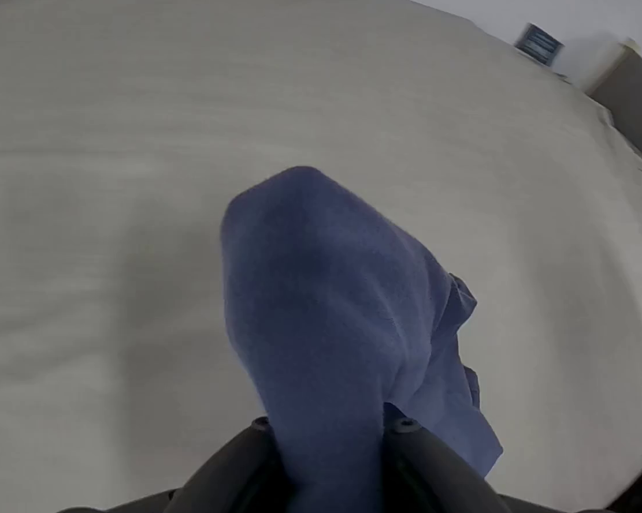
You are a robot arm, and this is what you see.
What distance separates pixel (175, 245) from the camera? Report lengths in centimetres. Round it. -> 23 centimetres, roughly.
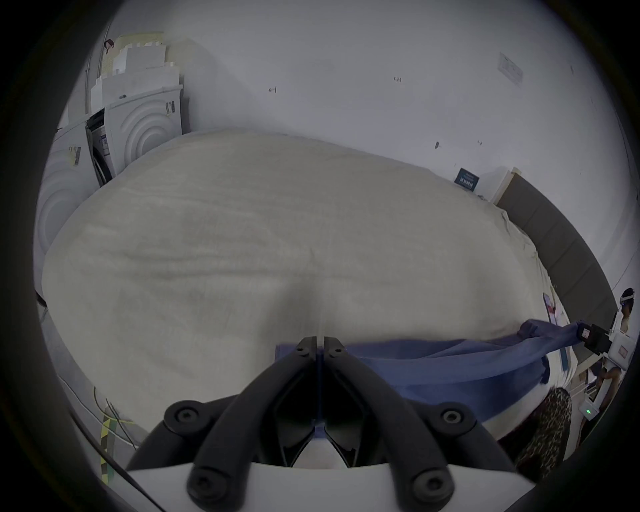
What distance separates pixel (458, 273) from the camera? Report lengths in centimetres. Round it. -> 35 centimetres, roughly.
